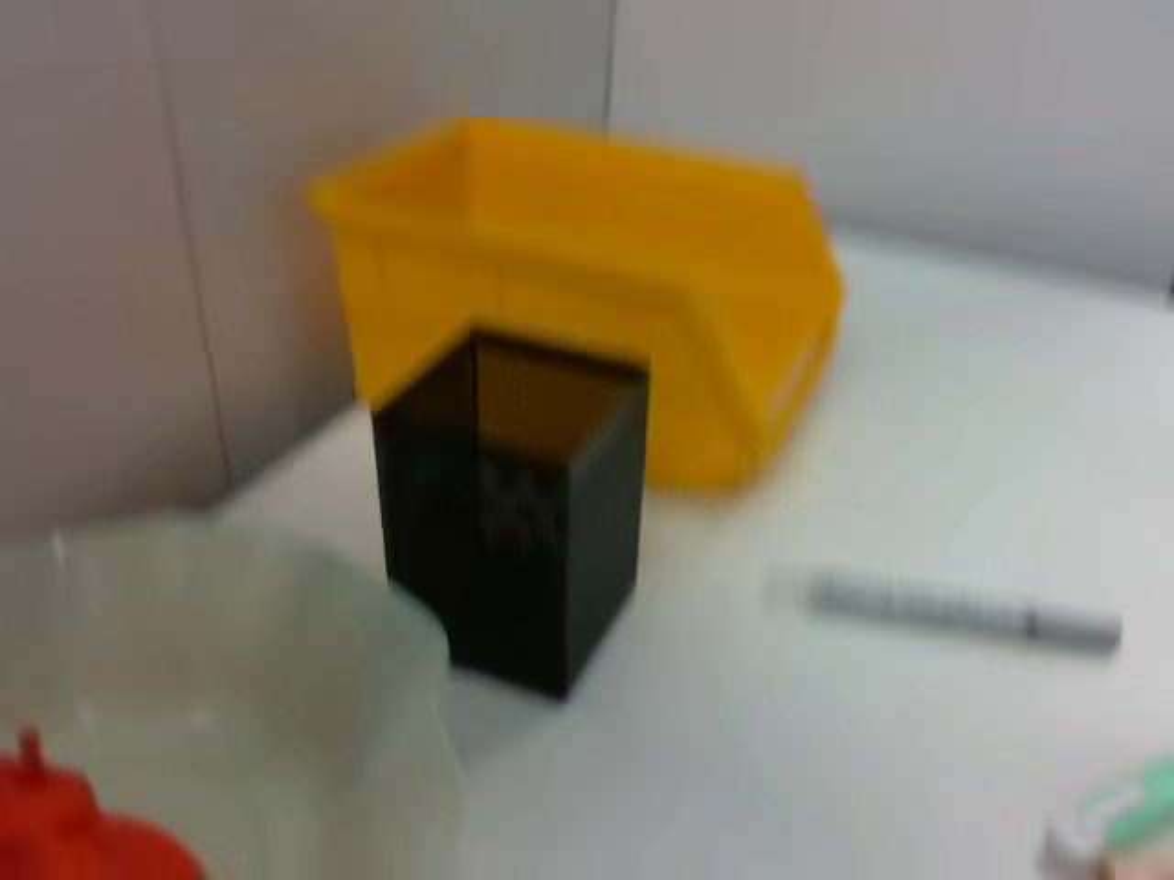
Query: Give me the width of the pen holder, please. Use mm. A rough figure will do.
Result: 96
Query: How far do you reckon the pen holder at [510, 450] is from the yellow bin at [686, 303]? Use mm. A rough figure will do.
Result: 129
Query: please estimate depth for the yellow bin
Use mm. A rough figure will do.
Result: 438
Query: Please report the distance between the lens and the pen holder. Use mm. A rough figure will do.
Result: 342
